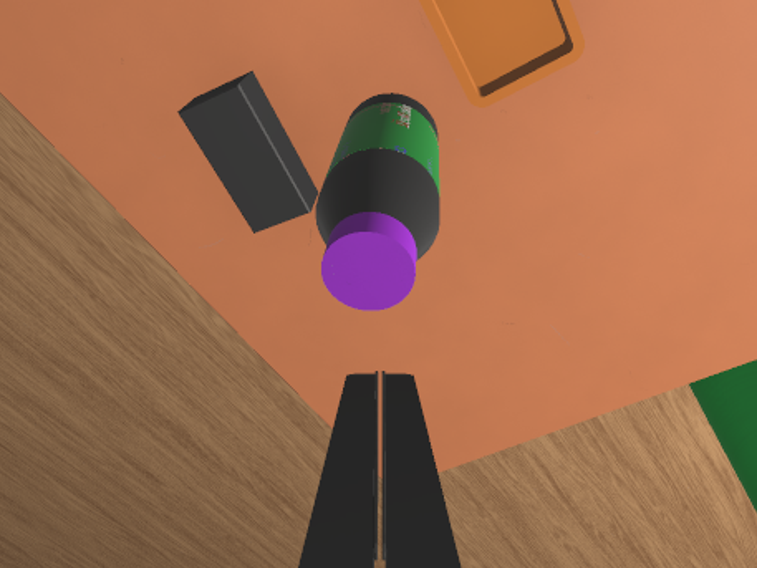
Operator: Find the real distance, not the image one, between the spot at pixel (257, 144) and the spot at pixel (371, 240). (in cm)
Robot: 11
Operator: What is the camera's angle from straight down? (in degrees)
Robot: 35
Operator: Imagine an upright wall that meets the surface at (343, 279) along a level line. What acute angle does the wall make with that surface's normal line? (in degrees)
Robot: 0
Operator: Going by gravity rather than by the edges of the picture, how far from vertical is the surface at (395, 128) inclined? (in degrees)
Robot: 0
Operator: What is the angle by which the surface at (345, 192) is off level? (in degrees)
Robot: 67
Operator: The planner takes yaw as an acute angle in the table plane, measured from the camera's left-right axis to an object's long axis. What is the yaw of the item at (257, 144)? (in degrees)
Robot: 66
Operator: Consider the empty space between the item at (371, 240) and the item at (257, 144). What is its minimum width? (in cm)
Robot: 2
